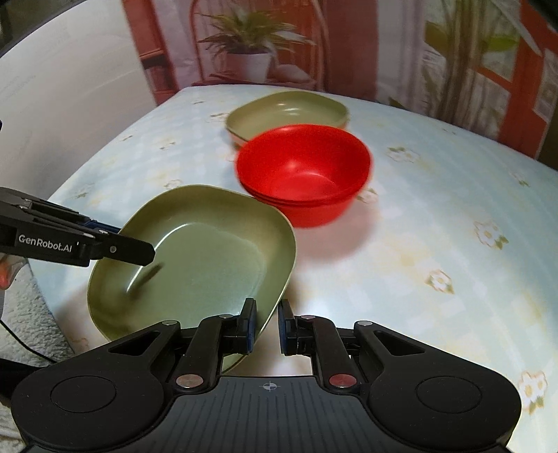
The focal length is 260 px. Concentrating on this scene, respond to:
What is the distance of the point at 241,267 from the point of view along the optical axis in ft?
0.61

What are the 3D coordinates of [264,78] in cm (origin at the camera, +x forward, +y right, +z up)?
(59.0, -1.0, 43.5)

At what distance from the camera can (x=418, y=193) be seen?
0.833 ft

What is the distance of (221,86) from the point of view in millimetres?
548

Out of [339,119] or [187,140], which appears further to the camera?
[187,140]

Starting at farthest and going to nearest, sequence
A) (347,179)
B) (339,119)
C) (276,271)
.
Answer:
1. (339,119)
2. (347,179)
3. (276,271)

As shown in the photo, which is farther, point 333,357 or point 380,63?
point 380,63

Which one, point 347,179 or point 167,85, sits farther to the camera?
point 167,85

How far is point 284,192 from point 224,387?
0.738ft

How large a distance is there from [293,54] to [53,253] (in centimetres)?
62.3

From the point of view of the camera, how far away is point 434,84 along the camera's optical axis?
374 mm

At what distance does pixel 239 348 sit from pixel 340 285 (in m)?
0.14

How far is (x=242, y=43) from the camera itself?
0.53 m

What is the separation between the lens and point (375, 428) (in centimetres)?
4.0

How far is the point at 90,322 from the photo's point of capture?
0.677 ft

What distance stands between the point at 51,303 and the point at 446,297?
415 millimetres

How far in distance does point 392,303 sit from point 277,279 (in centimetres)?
10.1

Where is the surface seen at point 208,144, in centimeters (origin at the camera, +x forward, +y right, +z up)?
(36.9, -9.1, 15.1)

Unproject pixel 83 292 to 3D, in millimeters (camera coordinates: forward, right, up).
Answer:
(229, -201, -53)

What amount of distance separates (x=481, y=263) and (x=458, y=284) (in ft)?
0.14

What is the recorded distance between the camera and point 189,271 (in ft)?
0.62

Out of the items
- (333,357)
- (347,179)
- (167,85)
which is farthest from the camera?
(167,85)

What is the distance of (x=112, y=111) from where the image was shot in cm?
91.7
